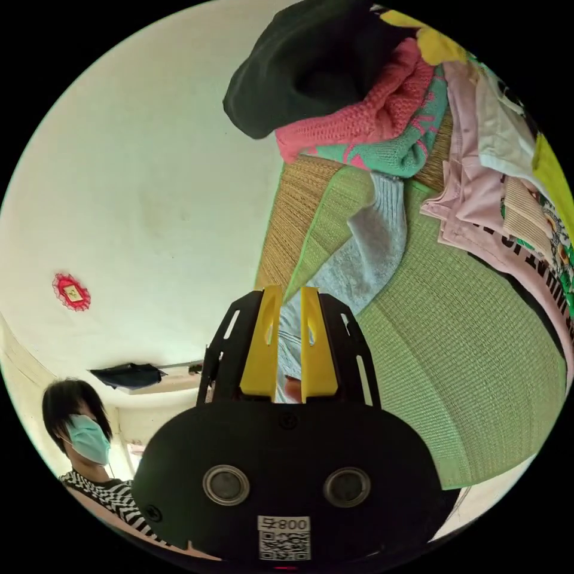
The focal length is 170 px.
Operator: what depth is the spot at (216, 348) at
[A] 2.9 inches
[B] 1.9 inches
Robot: A
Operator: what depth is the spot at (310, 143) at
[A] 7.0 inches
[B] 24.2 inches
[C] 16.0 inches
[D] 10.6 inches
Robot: D
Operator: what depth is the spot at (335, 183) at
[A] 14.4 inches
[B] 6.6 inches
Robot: A
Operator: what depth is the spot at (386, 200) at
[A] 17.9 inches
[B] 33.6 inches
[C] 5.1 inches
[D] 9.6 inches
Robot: D
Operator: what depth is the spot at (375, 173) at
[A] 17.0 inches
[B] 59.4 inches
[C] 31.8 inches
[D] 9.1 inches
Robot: D
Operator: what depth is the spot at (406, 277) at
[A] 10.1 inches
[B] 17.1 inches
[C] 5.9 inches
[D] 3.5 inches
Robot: A
